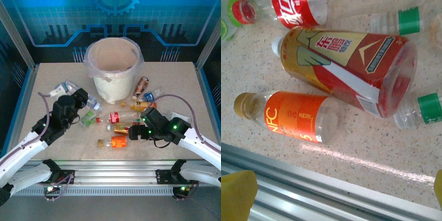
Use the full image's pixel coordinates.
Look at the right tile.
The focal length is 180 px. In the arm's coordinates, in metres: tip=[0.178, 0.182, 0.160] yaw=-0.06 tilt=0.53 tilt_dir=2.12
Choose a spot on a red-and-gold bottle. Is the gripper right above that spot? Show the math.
Red-and-gold bottle: pixel (351, 69)
Going straight down, the gripper lands at: (381, 135)
Gap right in the picture ≈ -0.013 m
Gap up in the picture ≈ 0.068 m
Picture right, in the arm's axes = (cos(yaw), sin(yaw)) = (cos(-0.06), sin(-0.06)) = (0.998, -0.060)
Picture up, in the arm's axes = (-sin(yaw), cos(yaw)) = (0.060, 0.998)
Move = gap right * picture right + gap up * picture up = -0.013 * (0.998, -0.060) + 0.068 * (0.060, 0.998) = (-0.009, 0.069) m
Target = tip + move = (0.178, 0.182) + (-0.009, 0.069) = (0.169, 0.251) m
Length of the move = sqrt((-0.009)^2 + 0.069^2) = 0.070 m
Lined up (within 0.02 m)? 0.070 >= 0.02, so no
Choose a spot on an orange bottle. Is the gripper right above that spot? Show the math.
Orange bottle: pixel (291, 117)
Going straight down, the gripper lands at: (381, 135)
Gap right in the picture ≈ -0.093 m
Gap up in the picture ≈ 0.025 m
Picture right, in the arm's axes = (cos(yaw), sin(yaw)) = (cos(-0.06), sin(-0.06)) = (0.998, -0.060)
Picture up, in the arm's axes = (-sin(yaw), cos(yaw)) = (0.060, 0.998)
Move = gap right * picture right + gap up * picture up = -0.093 * (0.998, -0.060) + 0.025 * (0.060, 0.998) = (-0.091, 0.031) m
Target = tip + move = (0.178, 0.182) + (-0.091, 0.031) = (0.087, 0.213) m
Length of the move = sqrt((-0.091)^2 + 0.031^2) = 0.096 m
Lined up (within 0.02 m)? 0.096 >= 0.02, so no
